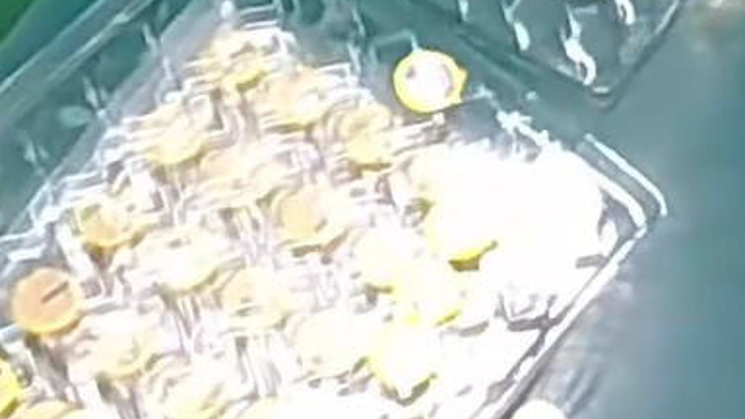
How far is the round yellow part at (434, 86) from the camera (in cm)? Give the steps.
Opposite edges: (391, 82), (466, 82)
Actual span: about 2.3 cm
Apparent span = 466 - 391 = 75 px
Focal length: about 1290 px
Depth = focal length * actual span / apparent span = 1290 * 2.3 / 75 = 39.6 cm
